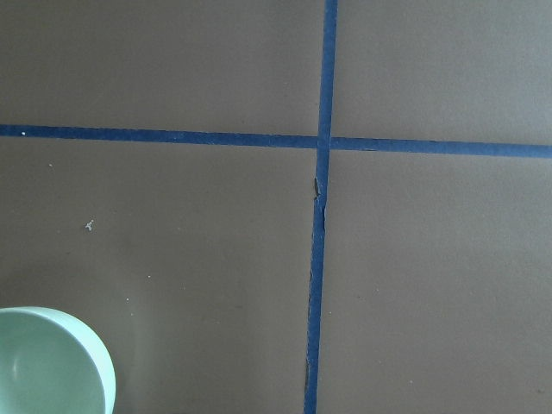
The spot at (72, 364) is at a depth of 33 centimeters.
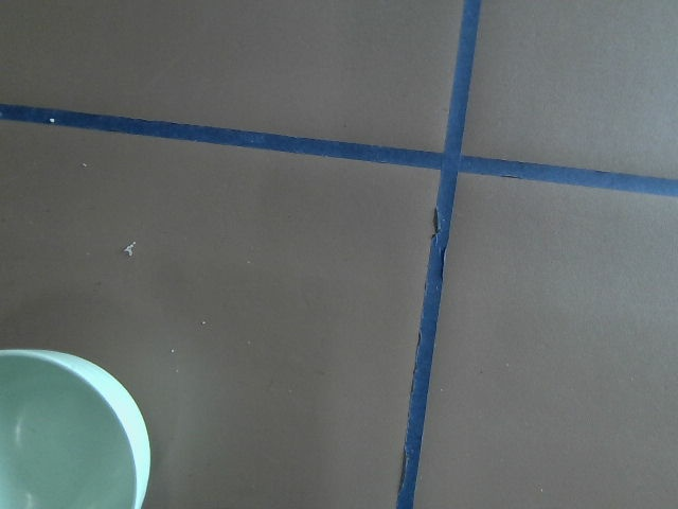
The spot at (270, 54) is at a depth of 30 centimeters.
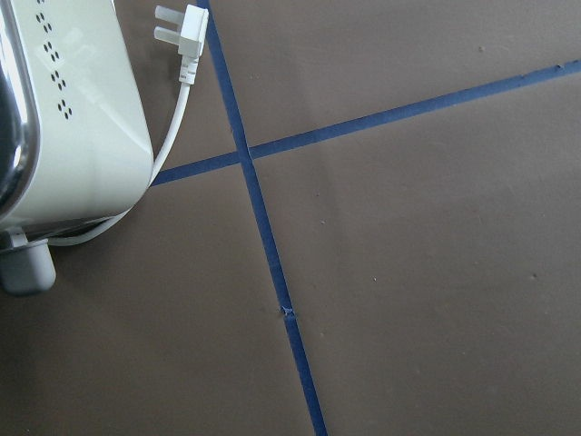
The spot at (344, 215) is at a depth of 35 centimeters.
